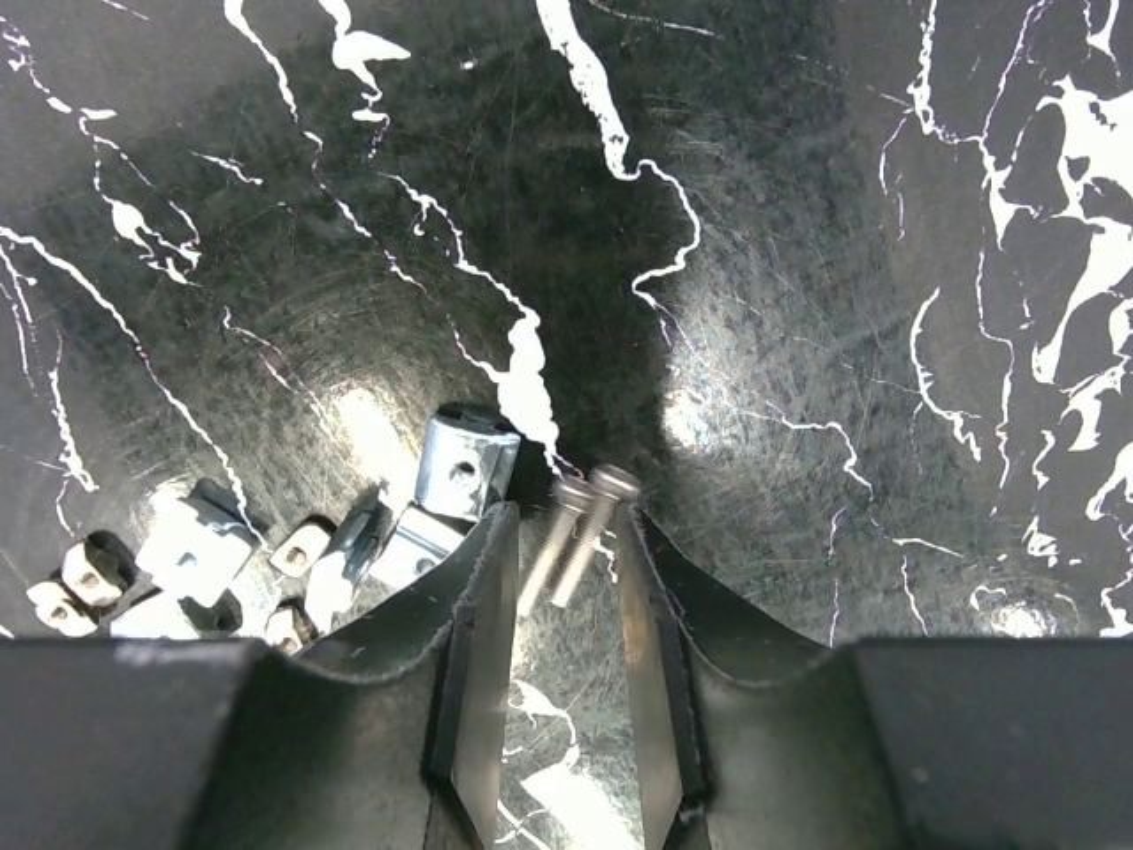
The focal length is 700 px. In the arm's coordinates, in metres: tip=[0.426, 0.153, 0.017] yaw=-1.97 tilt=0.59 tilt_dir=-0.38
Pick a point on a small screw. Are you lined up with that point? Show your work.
Small screw: at (611, 482)
Spot straight below the gripper: (565, 511)
Error right in the picture ≈ 0.010 m
Error up in the picture ≈ 0.007 m
Picture right, in the arm's axes = (cos(yaw), sin(yaw)) = (cos(-1.97), sin(-1.97)) = (-0.389, -0.921)
Picture up, in the arm's axes = (-sin(yaw), cos(yaw)) = (0.921, -0.389)
Move = error right * picture right + error up * picture up = 0.010 * (-0.389, -0.921) + 0.007 * (0.921, -0.389) = (0.003, -0.012) m
New position = tip + move = (0.426, 0.153) + (0.003, -0.012) = (0.429, 0.141) m
Distance to move = sqrt(0.003^2 + (-0.012)^2) = 0.012 m
Lined up (within 0.02 m)? 0.012 < 0.02, so yes
